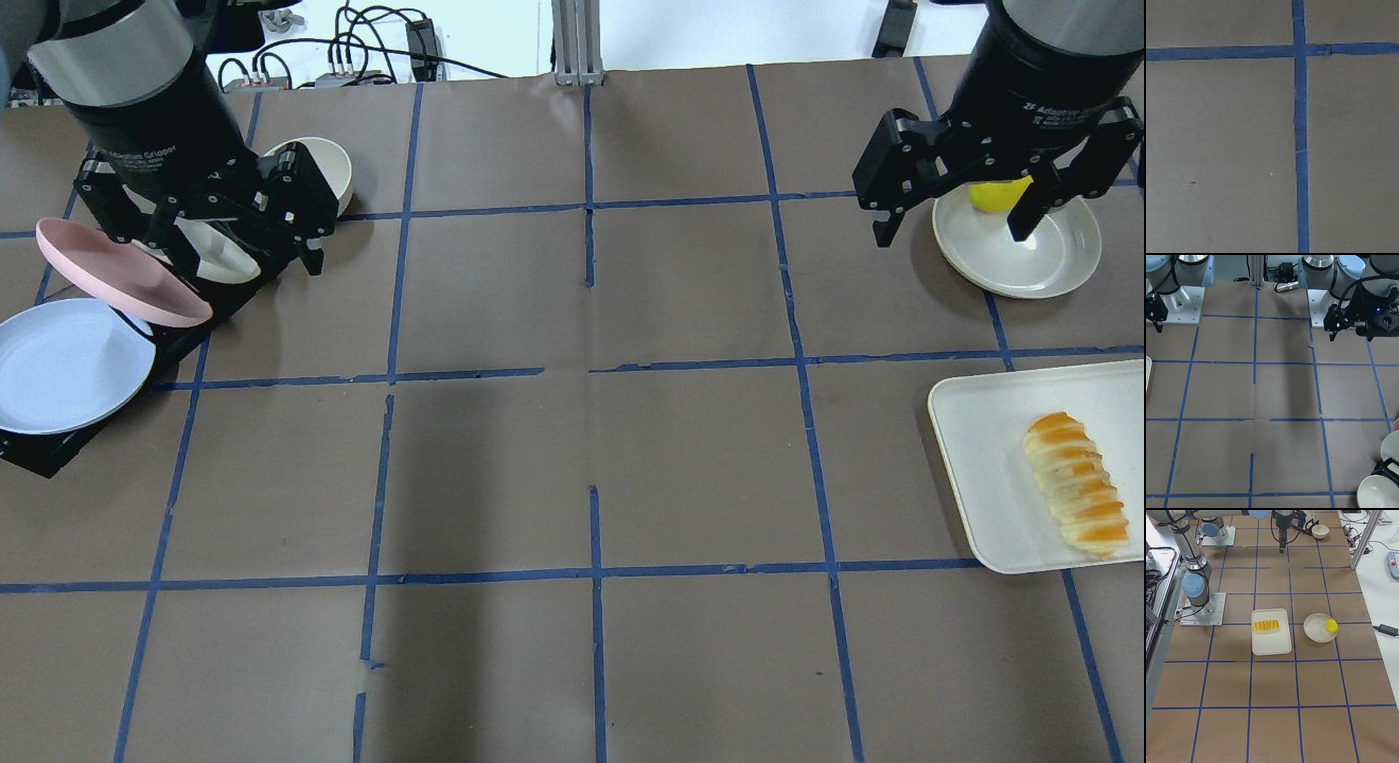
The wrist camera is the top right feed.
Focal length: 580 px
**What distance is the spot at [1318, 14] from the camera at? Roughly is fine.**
The spot at [1318, 14] has a depth from the camera of 0.48 m.

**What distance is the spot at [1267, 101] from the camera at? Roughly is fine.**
The spot at [1267, 101] has a depth from the camera of 0.49 m.

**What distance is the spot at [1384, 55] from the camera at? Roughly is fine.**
The spot at [1384, 55] has a depth from the camera of 0.48 m.

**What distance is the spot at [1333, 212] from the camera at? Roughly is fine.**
The spot at [1333, 212] has a depth from the camera of 0.50 m.

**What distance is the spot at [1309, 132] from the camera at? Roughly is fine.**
The spot at [1309, 132] has a depth from the camera of 0.49 m.

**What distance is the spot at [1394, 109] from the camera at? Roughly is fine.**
The spot at [1394, 109] has a depth from the camera of 0.49 m.

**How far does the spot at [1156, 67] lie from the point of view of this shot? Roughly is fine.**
From the lens, the spot at [1156, 67] is about 0.49 m away.

